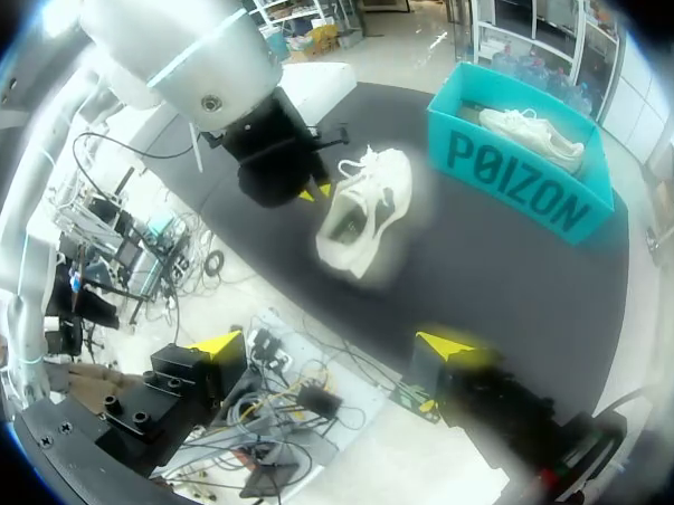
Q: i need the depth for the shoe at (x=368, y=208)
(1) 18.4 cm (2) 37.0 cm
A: (2)
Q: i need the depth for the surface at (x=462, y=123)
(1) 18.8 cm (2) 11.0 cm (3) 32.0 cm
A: (3)
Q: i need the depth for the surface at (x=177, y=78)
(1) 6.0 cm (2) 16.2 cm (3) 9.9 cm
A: (3)
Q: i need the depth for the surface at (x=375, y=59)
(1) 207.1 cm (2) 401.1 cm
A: (1)
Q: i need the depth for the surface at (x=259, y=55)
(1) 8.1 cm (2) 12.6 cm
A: (2)
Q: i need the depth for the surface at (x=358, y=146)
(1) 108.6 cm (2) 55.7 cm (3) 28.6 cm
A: (2)
